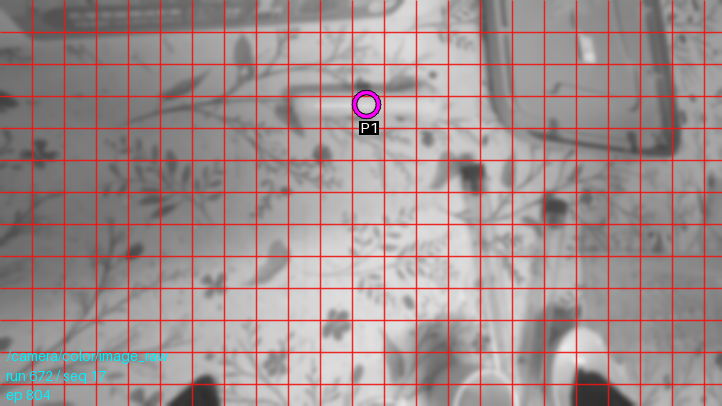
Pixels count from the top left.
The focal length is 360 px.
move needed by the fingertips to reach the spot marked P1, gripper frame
0.6 inches to the left / 1.2 inches up / 6.4 inches forward
